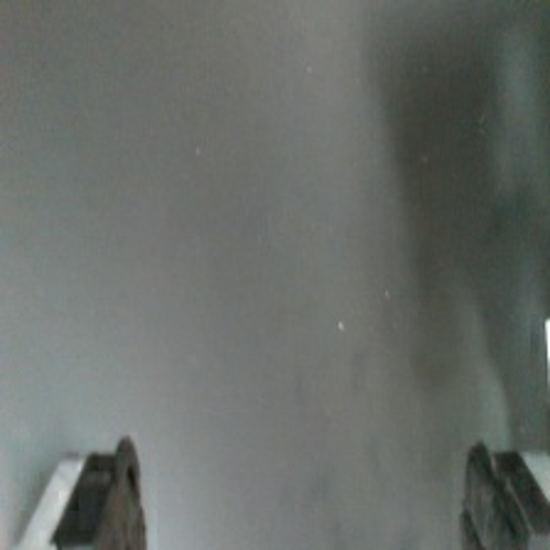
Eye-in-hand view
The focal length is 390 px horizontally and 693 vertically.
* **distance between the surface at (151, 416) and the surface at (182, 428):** 1.5 cm.
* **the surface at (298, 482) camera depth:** 19.7 cm.
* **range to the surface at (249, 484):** 19.4 cm.
